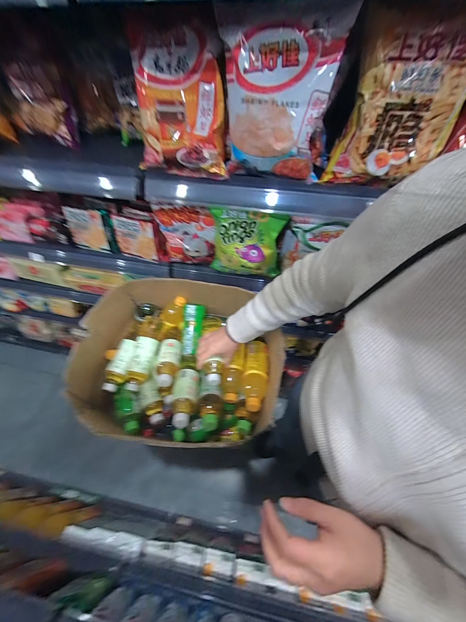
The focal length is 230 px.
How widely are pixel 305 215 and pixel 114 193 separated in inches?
16.27

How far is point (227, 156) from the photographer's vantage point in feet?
1.567

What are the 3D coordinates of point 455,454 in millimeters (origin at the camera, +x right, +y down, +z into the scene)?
(181, 116, 189)

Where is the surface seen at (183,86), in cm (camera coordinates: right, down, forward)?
(-8.2, -37.3, 38.6)

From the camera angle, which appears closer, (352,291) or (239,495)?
(352,291)

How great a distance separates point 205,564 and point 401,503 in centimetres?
78.2

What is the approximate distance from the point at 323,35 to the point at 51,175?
1.794 feet

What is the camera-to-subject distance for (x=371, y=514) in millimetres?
273

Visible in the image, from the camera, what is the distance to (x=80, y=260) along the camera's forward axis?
2.369 feet

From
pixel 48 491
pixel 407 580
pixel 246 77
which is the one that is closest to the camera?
pixel 407 580

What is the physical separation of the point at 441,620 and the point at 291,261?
0.548 m

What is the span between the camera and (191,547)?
744 millimetres

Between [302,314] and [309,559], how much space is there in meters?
0.351

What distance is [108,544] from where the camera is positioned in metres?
0.687

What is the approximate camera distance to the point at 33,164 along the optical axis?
487mm

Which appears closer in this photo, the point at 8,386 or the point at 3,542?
the point at 3,542

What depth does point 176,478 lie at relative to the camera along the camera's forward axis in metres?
1.042

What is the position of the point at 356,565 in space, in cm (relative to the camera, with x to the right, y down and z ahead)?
(12.2, 25.1, 23.0)

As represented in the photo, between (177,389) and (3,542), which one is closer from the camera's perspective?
(177,389)

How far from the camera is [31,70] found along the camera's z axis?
45.0 centimetres

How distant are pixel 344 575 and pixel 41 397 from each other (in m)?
1.626

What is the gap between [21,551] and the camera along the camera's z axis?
0.608 meters

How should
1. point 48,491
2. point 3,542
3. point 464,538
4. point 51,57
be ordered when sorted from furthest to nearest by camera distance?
point 48,491
point 3,542
point 51,57
point 464,538
